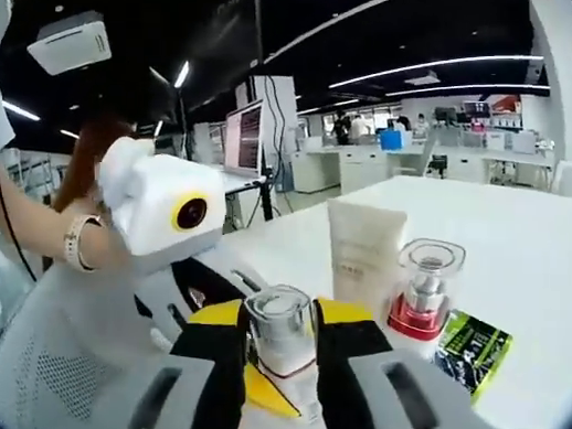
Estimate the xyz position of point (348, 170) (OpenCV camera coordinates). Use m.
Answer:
(0.820, -0.572, 2.947)

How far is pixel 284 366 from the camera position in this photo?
0.105 m

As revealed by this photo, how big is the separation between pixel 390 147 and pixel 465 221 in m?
2.472

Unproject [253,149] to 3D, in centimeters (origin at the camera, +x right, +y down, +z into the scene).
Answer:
(-10.0, -19.8, 68.8)

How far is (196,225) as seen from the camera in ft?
0.453

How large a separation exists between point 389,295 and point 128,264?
0.165 m

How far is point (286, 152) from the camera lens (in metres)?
4.135

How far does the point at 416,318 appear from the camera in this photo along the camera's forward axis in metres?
0.109

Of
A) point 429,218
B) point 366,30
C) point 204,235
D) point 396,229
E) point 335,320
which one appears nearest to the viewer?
point 335,320

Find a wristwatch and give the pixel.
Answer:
(75,242)

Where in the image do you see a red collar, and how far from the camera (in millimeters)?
[415,319], 109 millimeters

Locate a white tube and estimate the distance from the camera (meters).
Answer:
(366, 254), 0.139 meters

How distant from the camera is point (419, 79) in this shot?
12.854 ft

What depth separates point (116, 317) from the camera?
0.924 ft

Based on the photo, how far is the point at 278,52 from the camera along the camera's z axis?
3323 millimetres

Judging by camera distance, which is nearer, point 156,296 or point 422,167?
point 156,296

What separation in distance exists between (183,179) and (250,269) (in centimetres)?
8.6

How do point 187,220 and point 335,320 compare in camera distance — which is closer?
point 335,320

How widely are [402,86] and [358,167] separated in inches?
131.74

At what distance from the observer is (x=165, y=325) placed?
4.33 inches
